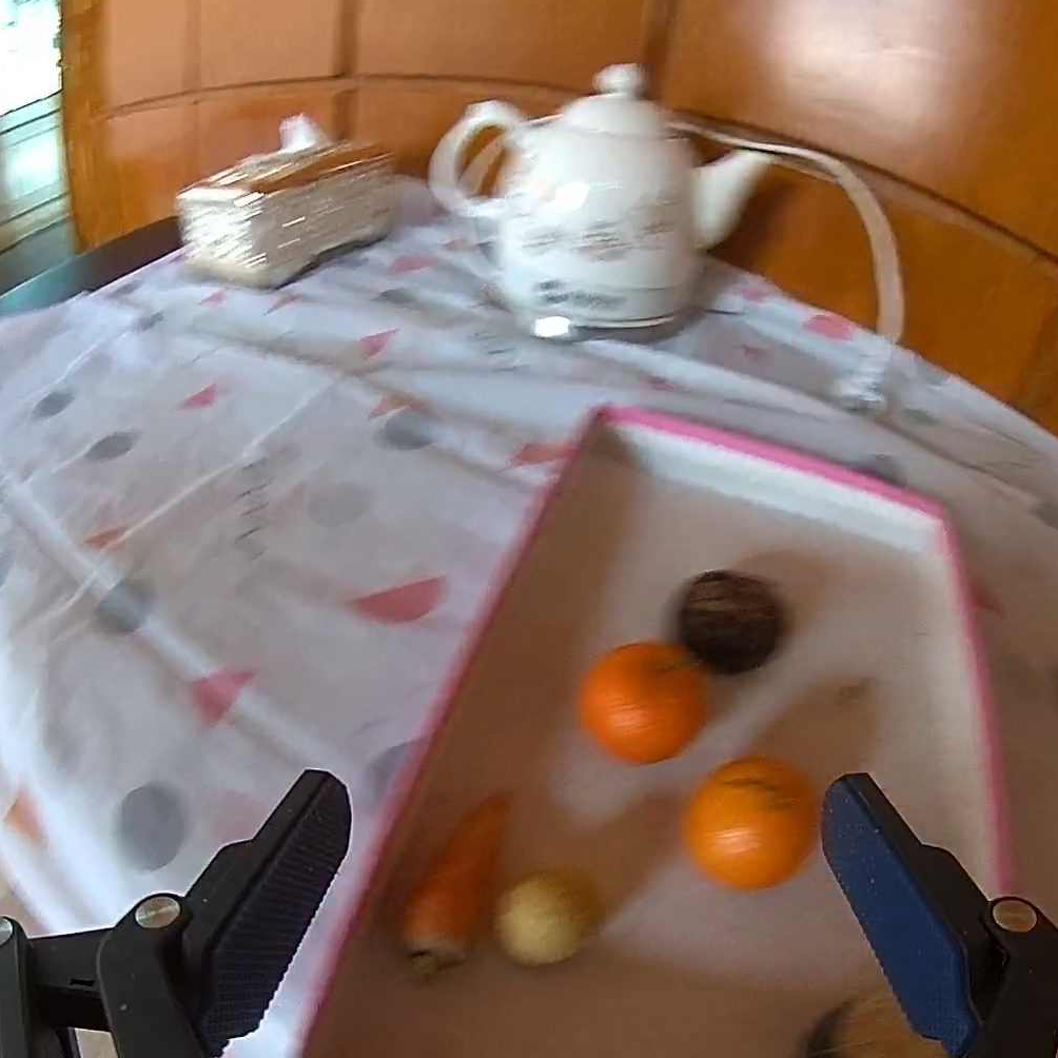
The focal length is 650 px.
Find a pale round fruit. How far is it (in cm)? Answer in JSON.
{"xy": [545, 918], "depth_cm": 15.5}
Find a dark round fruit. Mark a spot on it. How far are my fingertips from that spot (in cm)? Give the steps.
Where the fingertips would meet: at (583, 763), depth: about 13.1 cm
Dark round fruit: at (733, 607), depth: about 23.8 cm
Ahead = object depth - fingertip depth = 23.8 - 13.1 = 10.7 cm
Right of the fingertips: about 5.6 cm
Down from the fingertips: about -3.0 cm
Straight-line distance = sqrt(ahead^2 + right^2 + down^2) = sqrt(10.7^2 + 5.6^2 + (-3.0)^2) = 12.4 cm
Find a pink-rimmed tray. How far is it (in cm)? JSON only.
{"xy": [857, 608], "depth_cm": 28.1}
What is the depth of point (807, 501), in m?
0.317
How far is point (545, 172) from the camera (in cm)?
36.6
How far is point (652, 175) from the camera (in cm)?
36.0
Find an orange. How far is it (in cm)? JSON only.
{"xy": [746, 821], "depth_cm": 17.1}
